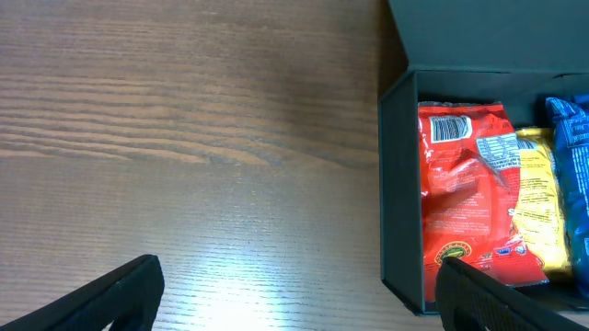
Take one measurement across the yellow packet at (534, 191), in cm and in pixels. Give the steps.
Actual span ≈ 12.8 cm
Opposite edges: (526, 129), (545, 272)
Apparent span = sqrt((545 - 526)^2 + (272 - 129)^2) = 144 px
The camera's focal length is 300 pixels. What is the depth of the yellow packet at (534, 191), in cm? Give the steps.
Depth = focal length * actual span / apparent span = 300 * 12.8 / 144 = 26.7 cm
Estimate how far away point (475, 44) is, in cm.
23.8
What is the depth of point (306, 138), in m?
0.297
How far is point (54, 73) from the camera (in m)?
0.293
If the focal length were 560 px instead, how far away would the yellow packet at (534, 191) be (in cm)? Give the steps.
Depth = focal length * actual span / apparent span = 560 * 12.8 / 144 = 49.8 cm
